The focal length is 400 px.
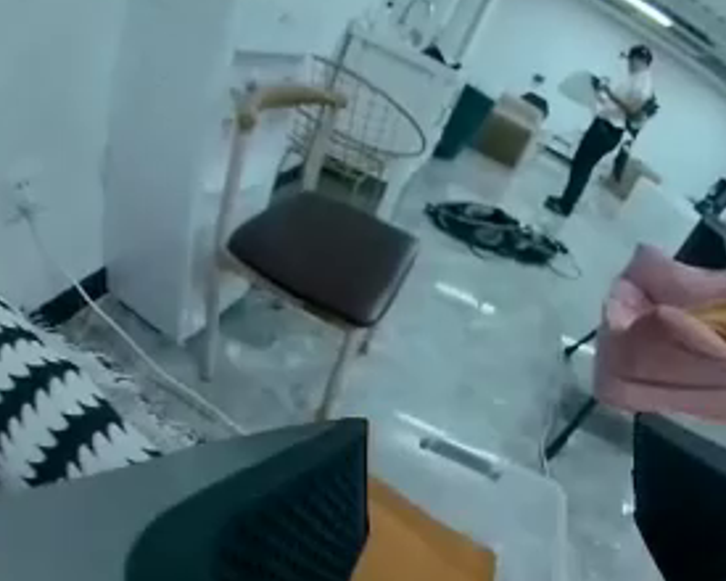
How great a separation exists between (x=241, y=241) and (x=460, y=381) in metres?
0.820

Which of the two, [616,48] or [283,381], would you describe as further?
[616,48]

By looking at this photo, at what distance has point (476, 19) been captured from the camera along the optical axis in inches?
154.31

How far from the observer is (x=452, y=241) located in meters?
2.071

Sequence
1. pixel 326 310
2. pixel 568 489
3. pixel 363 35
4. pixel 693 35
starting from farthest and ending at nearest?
pixel 693 35
pixel 363 35
pixel 568 489
pixel 326 310

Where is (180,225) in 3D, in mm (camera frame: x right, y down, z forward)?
(-400, -129, 898)

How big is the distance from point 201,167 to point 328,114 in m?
0.337

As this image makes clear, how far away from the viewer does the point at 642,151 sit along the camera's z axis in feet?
13.132

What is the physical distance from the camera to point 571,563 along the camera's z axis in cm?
85.4

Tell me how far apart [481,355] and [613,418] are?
22.69 inches

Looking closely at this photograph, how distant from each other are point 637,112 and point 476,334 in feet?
8.016

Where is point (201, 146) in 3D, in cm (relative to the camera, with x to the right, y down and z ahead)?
(-32.2, -26.3, 77.3)

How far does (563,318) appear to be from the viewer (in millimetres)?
1796

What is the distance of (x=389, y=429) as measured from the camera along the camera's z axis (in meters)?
0.785

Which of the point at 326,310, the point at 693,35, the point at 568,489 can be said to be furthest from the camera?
the point at 693,35

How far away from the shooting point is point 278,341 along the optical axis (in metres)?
1.230

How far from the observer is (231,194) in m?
0.756

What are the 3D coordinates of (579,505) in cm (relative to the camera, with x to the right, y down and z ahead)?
(56.6, 65.1, 99.8)

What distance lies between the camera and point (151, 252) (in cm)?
98.3

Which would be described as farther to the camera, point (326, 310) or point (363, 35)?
point (363, 35)

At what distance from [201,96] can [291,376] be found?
729 millimetres

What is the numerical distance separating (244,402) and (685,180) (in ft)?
17.636

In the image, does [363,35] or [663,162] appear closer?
[363,35]
